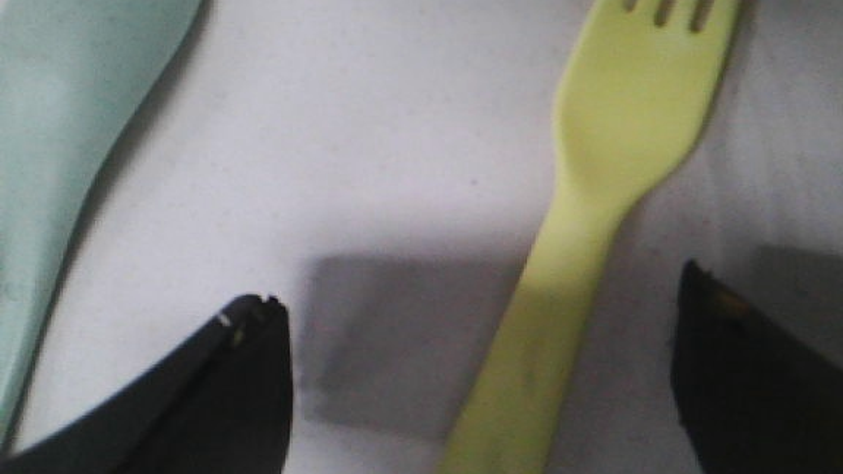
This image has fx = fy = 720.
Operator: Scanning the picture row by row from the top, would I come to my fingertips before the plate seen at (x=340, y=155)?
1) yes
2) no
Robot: 2) no
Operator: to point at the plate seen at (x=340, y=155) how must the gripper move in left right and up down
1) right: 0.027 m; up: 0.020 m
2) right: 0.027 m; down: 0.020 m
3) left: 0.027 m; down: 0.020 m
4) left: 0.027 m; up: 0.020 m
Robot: 4) left: 0.027 m; up: 0.020 m
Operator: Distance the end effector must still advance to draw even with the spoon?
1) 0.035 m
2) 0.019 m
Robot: 1) 0.035 m
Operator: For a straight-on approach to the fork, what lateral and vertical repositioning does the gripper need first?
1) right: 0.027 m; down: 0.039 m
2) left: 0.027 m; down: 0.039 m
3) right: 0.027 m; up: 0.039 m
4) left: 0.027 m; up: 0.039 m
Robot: 3) right: 0.027 m; up: 0.039 m
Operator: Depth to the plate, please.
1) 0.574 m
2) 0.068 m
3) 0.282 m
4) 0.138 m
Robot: 4) 0.138 m
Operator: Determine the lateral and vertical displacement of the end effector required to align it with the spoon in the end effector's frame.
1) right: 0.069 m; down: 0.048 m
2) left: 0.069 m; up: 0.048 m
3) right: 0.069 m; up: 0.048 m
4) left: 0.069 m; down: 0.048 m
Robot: 2) left: 0.069 m; up: 0.048 m
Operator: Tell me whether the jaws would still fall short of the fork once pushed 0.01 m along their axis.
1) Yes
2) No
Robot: 1) Yes
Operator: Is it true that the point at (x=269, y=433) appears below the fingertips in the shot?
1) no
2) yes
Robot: 2) yes
